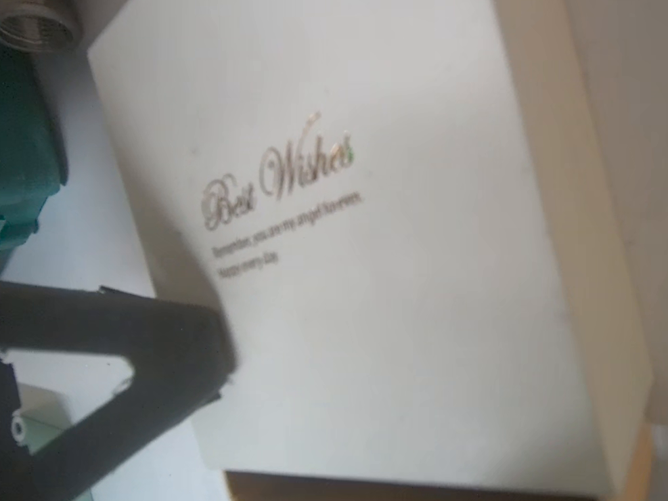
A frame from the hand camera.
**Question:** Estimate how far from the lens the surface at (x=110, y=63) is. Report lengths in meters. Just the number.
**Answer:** 0.108

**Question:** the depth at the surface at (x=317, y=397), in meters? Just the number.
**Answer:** 0.077

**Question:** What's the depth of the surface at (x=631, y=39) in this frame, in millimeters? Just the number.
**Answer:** 64

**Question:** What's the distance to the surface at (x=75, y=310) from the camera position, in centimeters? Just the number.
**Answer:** 9.1

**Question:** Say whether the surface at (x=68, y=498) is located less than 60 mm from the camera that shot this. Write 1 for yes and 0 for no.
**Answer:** 0

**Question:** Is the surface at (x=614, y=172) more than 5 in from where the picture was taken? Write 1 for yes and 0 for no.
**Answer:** 0

